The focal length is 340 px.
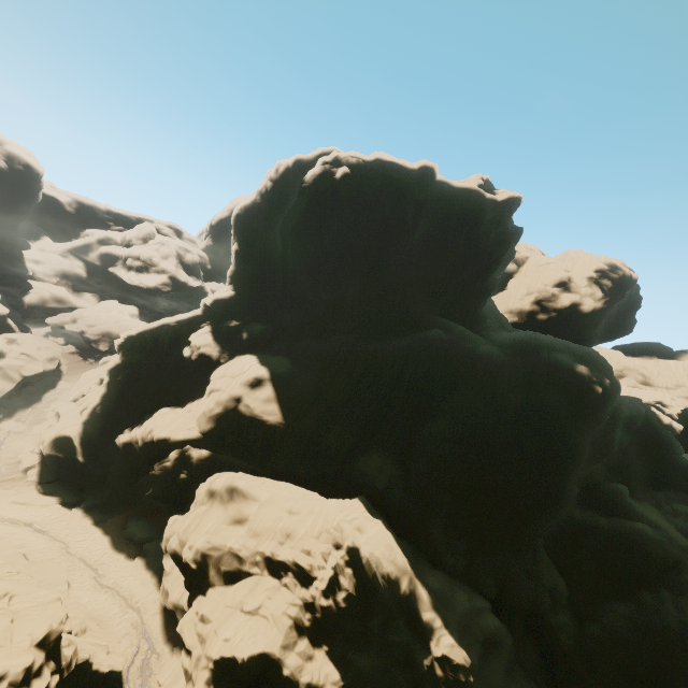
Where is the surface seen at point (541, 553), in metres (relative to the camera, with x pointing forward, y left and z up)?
(28.75, -16.49, -17.47)

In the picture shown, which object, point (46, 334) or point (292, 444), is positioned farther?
point (46, 334)

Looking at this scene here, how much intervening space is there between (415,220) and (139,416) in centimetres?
3789

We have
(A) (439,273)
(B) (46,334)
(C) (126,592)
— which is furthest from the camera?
(B) (46,334)

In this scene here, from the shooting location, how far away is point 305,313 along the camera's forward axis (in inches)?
1650

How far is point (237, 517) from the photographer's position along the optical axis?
2189cm

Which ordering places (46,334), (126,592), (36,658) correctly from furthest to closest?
(46,334), (126,592), (36,658)

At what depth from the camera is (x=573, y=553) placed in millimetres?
30125

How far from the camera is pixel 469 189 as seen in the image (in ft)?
135

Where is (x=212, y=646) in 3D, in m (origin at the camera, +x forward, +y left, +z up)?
(16.70, 6.39, -14.69)

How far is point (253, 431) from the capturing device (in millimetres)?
31281

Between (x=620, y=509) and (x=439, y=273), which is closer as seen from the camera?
(x=620, y=509)

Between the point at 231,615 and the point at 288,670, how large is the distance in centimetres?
376

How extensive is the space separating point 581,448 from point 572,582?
1176 centimetres

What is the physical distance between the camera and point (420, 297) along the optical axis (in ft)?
133

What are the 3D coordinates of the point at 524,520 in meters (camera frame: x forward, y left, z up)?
(28.77, -15.06, -14.79)

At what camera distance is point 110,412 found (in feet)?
122

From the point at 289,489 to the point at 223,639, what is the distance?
899cm

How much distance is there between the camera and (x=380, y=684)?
58.6ft

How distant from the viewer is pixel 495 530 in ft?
94.2

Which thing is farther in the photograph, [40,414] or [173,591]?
[40,414]

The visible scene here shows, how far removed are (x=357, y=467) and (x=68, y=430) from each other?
3213 centimetres

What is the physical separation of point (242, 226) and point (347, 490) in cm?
3177
